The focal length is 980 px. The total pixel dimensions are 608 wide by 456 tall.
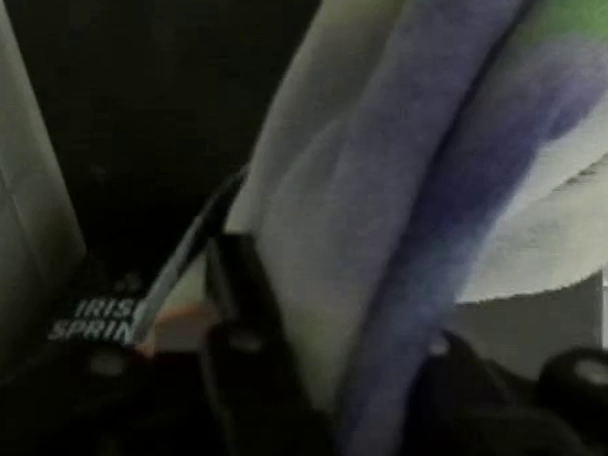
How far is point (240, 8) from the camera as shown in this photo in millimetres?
335

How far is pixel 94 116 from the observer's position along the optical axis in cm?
37.5

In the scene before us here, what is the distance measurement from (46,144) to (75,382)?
28.7 cm

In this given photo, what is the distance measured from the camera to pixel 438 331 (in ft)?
0.44

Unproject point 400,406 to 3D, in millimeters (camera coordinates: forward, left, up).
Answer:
(127, -11, -22)

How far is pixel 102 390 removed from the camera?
0.11m

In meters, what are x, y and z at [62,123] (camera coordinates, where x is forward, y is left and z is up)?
(0.380, 0.096, 0.042)

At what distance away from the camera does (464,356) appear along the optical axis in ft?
0.44

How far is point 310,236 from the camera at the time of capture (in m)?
0.14

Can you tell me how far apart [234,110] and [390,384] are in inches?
9.53

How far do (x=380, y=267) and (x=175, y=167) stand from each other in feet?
0.83

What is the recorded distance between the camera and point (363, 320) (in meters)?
0.14

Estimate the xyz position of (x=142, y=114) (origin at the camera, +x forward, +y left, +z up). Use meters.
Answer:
(0.369, 0.062, 0.044)

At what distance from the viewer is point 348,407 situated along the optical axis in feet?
0.43

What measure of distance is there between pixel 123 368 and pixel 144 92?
0.26 m

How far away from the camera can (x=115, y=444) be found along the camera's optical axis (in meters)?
0.11
